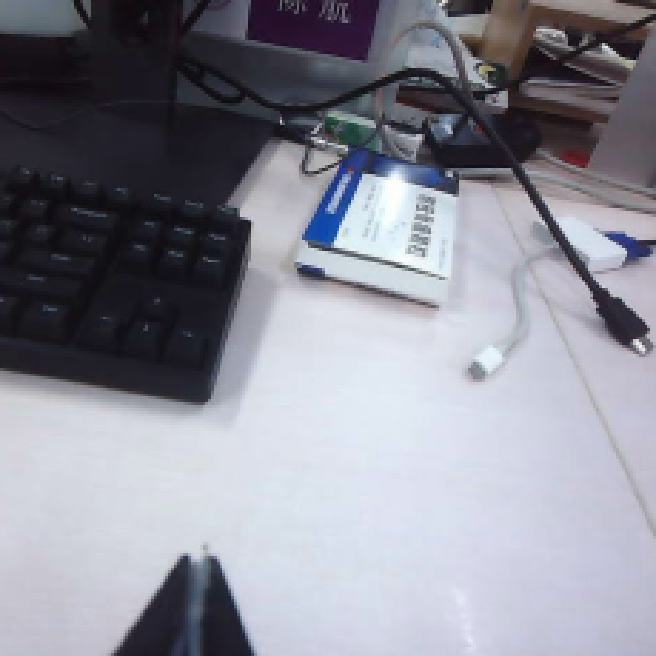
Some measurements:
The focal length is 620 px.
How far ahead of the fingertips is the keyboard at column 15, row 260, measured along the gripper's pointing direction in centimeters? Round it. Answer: 22 centimeters
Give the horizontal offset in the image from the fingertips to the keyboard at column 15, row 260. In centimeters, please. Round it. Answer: Left by 12 centimeters
